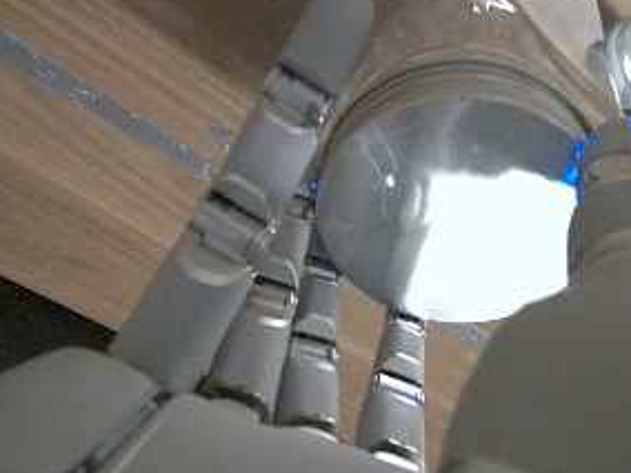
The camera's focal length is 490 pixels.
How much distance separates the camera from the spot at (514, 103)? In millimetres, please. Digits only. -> 108
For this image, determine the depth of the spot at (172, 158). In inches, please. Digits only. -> 10.2
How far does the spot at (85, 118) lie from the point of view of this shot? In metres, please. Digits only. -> 0.250
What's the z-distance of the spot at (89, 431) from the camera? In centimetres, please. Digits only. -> 6.0
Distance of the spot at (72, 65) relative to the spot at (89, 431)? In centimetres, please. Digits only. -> 21.3
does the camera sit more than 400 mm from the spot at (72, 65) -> No.
